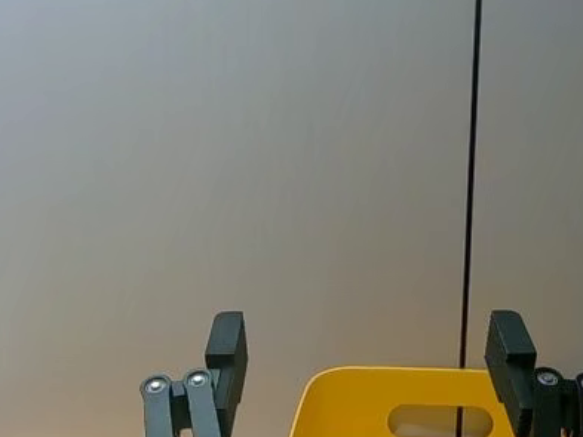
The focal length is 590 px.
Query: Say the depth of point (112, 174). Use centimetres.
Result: About 43.0 centimetres
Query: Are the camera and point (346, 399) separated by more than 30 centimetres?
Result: Yep
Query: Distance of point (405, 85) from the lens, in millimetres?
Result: About 398 millimetres
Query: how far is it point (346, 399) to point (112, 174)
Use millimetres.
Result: About 242 millimetres
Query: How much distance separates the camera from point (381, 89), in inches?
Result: About 15.8 inches
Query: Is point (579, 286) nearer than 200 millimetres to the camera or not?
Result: Nope
